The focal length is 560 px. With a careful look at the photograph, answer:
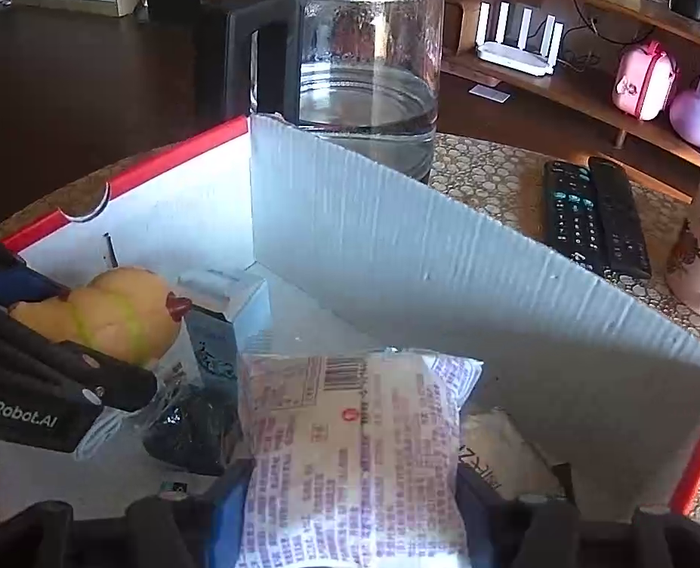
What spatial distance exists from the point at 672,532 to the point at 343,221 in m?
0.240

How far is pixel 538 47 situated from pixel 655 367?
65.56 inches

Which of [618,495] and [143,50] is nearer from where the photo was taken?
[618,495]

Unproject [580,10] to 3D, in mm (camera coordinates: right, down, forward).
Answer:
(703, -866, 1501)

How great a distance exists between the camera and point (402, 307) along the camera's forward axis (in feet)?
0.977

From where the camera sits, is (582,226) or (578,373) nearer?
(578,373)

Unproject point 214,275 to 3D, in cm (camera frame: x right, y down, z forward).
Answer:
(-6.0, -0.4, 24.5)

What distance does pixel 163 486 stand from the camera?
9.84 inches

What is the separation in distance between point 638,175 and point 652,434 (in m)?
1.485

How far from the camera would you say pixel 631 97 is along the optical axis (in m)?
1.343

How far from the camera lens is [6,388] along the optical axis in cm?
11.6

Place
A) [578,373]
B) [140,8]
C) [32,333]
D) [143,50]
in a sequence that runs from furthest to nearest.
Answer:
[140,8] → [143,50] → [578,373] → [32,333]

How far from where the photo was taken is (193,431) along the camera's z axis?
24.3cm

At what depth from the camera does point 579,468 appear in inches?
10.25

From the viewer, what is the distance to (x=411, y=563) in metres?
0.111

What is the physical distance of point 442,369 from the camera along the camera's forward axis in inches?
5.83

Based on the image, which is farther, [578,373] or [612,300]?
[578,373]

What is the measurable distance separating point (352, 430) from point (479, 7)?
171.3cm

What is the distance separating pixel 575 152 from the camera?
151.5 centimetres

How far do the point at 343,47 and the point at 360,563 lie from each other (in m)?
0.294

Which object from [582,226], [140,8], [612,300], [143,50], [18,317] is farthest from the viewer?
[140,8]

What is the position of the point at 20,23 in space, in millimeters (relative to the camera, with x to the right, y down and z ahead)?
(-1997, -1652, 2758)

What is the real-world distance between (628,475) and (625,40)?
1687 mm
